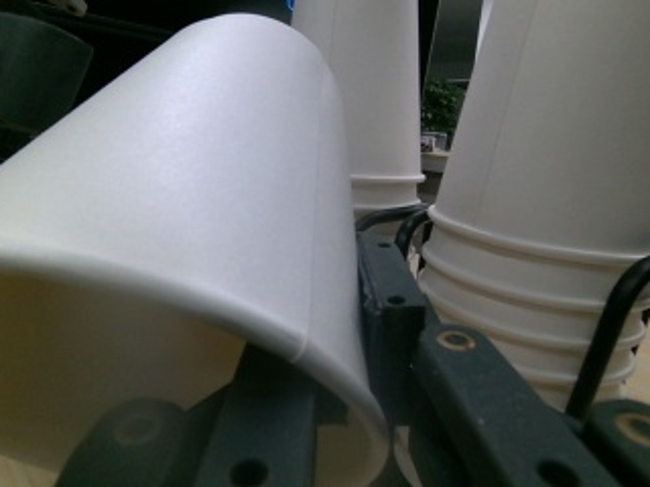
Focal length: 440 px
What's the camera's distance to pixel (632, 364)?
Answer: 170 millimeters.
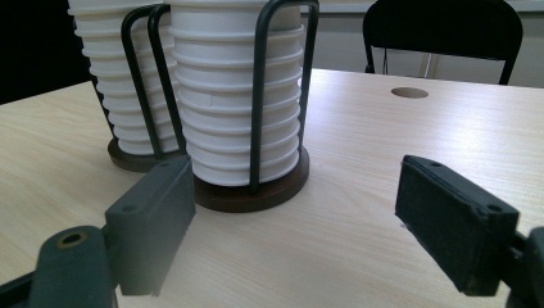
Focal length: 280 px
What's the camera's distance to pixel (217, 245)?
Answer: 171 millimeters.
